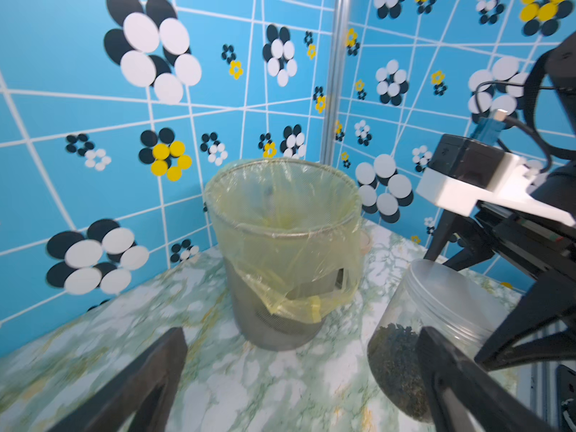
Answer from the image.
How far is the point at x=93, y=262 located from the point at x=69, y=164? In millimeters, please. 198 mm
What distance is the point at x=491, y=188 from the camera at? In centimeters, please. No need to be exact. 15 cm
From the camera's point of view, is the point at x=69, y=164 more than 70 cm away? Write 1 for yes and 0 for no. 0
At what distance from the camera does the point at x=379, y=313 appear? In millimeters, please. 559 mm
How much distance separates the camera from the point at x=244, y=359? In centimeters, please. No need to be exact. 47 cm
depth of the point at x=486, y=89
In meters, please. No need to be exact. 0.56 m
